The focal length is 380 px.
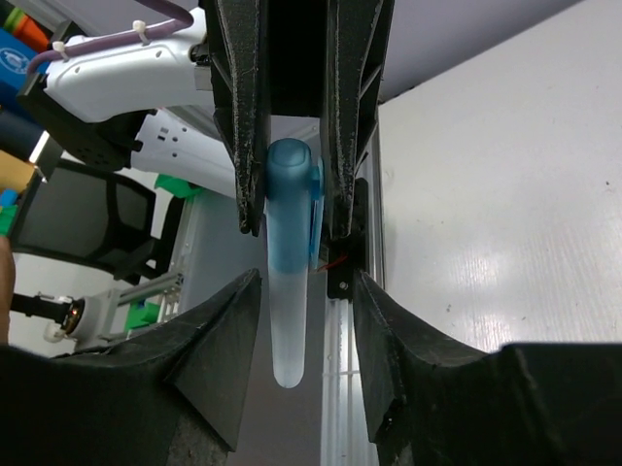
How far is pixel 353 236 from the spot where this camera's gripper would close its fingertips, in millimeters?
432

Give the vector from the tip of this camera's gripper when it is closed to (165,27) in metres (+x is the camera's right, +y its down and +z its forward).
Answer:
(-0.112, -0.175, 0.141)

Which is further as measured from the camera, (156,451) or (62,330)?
(62,330)

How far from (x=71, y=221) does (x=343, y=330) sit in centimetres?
127.5

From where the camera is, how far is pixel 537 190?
45.2 cm

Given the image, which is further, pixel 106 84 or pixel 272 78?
pixel 106 84

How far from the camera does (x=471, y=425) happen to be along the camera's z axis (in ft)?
0.133

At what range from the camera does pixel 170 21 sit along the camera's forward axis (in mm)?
288

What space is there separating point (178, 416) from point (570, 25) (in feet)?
2.150

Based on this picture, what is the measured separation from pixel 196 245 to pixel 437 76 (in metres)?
0.636

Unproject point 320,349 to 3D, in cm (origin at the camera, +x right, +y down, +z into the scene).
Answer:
(0.3, 17.4, 56.2)

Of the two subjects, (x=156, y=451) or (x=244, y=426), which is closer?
(x=156, y=451)

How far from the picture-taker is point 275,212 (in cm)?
11.7

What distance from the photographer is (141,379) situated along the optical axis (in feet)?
0.172

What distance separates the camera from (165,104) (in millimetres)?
327

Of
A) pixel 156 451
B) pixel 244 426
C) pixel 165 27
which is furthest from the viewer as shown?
pixel 244 426

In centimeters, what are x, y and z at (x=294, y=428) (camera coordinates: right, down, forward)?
(-3.3, 27.9, 53.5)

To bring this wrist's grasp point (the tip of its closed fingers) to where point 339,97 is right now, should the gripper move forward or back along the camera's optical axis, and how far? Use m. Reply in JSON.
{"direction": "back", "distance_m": 0.047}

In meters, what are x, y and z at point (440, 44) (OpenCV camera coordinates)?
(0.200, -0.306, 0.621)

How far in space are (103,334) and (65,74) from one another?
818 mm

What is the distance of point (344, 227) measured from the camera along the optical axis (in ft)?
0.335

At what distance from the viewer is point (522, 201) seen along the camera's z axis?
45.9 cm

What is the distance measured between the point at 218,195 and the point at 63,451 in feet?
3.084

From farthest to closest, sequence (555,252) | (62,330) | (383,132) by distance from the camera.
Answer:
(62,330) > (383,132) > (555,252)

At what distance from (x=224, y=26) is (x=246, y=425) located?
61.8cm

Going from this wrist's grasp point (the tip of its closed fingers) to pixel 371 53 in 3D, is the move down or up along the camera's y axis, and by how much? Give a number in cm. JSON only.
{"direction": "up", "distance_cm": 8.3}

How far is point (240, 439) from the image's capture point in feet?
1.943
